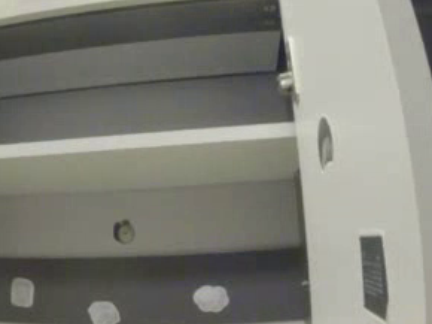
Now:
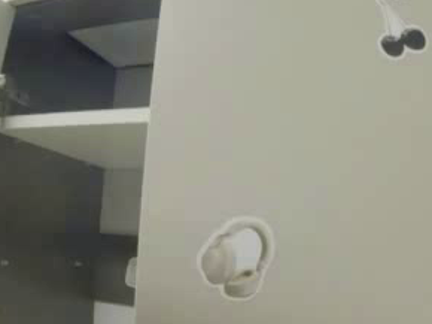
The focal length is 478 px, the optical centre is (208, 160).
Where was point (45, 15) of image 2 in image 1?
out of view
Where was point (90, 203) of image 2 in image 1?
out of view
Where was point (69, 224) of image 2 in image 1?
out of view
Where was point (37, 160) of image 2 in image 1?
out of view
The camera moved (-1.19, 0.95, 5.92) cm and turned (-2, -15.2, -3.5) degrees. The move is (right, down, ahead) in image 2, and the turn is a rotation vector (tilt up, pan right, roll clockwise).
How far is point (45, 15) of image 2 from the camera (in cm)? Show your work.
Same point in image 1: out of view, so can't triangulate
Depth by eye ≈ 52.3 cm
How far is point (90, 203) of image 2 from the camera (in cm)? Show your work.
Same point in image 1: out of view, so can't triangulate
Depth by eye ≈ 71.9 cm
